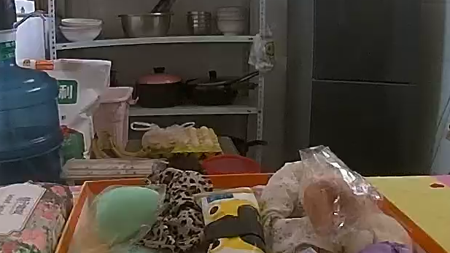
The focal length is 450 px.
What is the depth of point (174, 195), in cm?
38.0
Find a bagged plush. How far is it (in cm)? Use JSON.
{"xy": [325, 206], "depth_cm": 29.8}
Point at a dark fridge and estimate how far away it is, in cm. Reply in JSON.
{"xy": [354, 57], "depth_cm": 186.0}
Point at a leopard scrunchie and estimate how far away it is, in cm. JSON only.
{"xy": [179, 221], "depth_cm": 35.4}
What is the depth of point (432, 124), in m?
2.040
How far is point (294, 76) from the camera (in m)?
2.161
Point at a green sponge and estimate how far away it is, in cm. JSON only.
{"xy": [122, 215], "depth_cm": 34.3}
